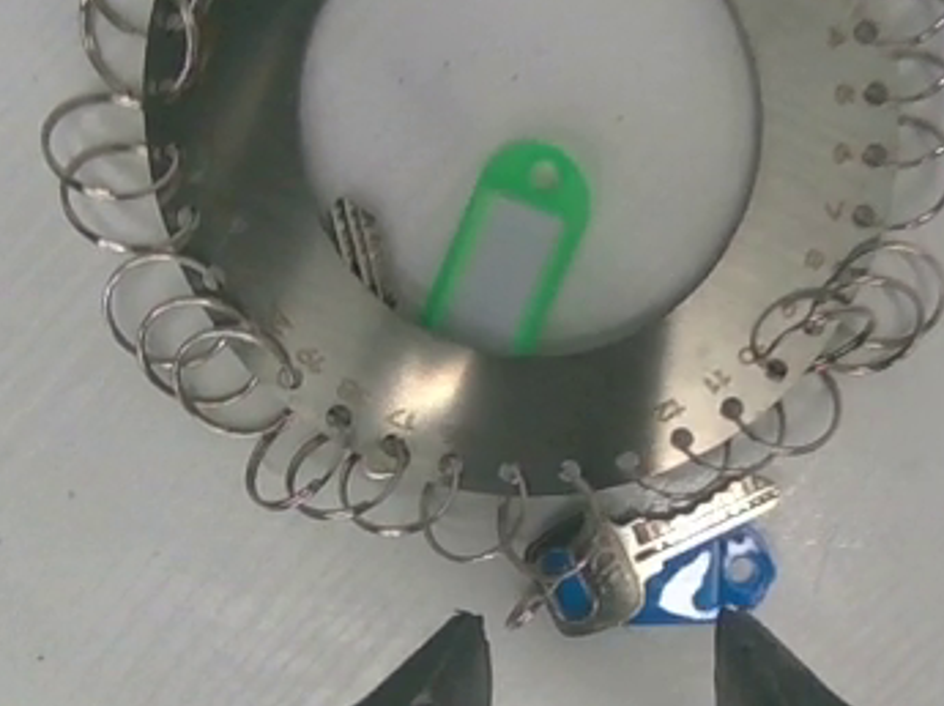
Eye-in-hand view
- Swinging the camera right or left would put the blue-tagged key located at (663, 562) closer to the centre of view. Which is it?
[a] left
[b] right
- b
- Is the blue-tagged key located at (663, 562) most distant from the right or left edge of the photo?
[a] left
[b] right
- a
